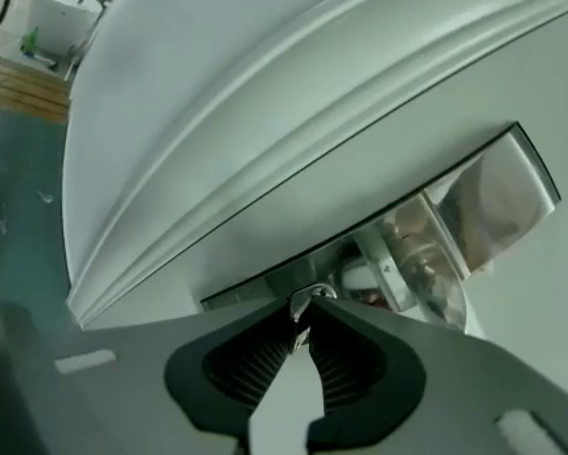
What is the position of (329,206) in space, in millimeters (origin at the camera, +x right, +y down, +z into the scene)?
(33, -14, 140)

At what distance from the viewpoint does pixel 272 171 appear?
159 mm

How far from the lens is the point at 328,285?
0.138m

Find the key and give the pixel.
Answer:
(301, 304)

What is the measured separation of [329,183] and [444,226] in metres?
0.082

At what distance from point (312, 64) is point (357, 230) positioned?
131mm

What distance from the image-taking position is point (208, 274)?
20.4 centimetres

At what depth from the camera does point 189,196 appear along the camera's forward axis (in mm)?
196

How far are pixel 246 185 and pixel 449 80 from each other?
0.185 meters

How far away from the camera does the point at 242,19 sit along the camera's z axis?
168 millimetres

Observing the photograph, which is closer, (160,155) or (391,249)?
(391,249)

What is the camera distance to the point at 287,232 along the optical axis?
0.515ft

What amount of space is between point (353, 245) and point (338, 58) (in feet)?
0.461

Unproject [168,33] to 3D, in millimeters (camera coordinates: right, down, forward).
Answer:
(-176, -271, 188)

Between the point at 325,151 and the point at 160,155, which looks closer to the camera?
the point at 325,151

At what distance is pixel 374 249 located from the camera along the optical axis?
12.1cm

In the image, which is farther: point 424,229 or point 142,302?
point 142,302

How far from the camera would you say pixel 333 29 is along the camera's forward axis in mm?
109
